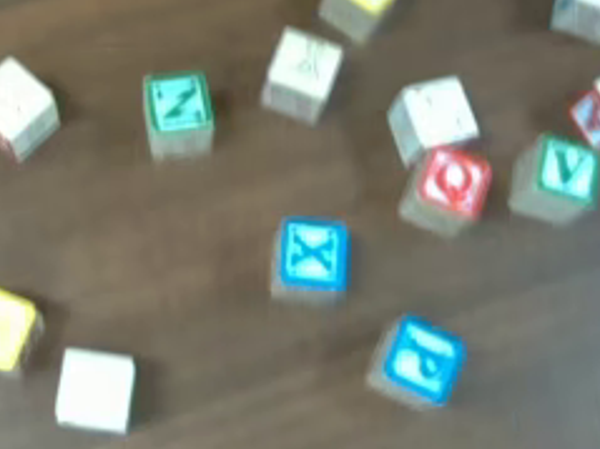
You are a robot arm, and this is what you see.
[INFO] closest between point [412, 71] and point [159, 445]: Point [159, 445]
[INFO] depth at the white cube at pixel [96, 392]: 34 centimeters
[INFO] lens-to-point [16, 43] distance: 42 centimeters
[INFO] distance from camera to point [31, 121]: 37 centimeters
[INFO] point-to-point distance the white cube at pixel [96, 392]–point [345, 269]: 12 centimeters
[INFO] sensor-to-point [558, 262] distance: 43 centimeters
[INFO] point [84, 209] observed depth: 39 centimeters
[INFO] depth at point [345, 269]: 38 centimeters
